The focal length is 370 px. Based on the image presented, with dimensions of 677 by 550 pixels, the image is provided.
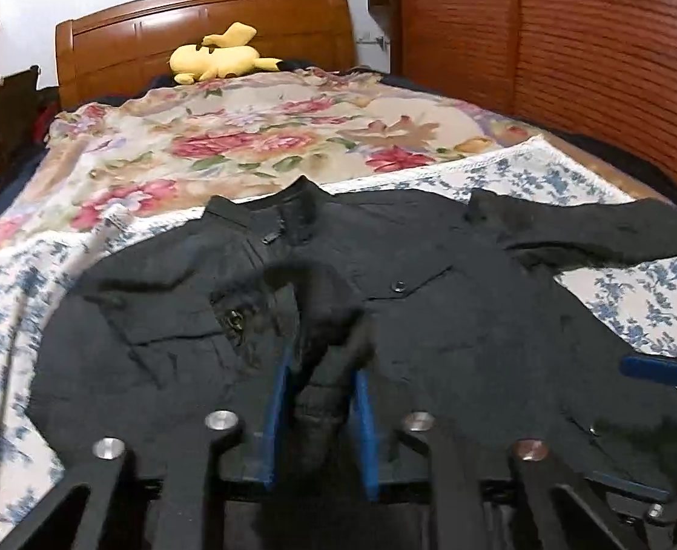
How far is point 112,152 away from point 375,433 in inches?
41.60

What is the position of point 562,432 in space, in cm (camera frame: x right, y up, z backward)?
(17.1, -12.0, -22.9)

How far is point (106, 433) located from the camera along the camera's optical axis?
0.749 ft

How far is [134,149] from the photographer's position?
2.805 ft

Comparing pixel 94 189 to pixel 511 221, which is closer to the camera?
pixel 511 221

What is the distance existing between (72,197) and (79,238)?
0.733 ft

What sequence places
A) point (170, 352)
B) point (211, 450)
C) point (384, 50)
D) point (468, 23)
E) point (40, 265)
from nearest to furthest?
point (211, 450) < point (170, 352) < point (40, 265) < point (468, 23) < point (384, 50)

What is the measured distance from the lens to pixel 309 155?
0.734 metres

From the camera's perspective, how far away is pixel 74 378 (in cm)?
25.9

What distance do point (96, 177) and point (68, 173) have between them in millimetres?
164

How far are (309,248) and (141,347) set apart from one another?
9.13 inches

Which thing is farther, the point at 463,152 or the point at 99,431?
the point at 463,152

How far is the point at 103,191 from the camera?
64.0 centimetres

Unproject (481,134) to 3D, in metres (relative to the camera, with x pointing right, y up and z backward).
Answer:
(0.314, 0.301, -0.734)

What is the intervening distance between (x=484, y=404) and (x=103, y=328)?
343mm

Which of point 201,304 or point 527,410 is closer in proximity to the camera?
point 527,410

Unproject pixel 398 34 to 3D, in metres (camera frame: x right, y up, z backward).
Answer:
(0.276, 1.052, -1.391)

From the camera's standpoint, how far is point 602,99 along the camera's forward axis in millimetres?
674

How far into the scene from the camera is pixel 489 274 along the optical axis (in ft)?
1.253

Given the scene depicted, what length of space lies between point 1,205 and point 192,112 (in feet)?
2.377

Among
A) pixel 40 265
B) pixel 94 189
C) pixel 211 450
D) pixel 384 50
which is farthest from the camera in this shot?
pixel 384 50

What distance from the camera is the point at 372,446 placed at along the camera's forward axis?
7.5 centimetres

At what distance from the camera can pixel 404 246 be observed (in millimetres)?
439
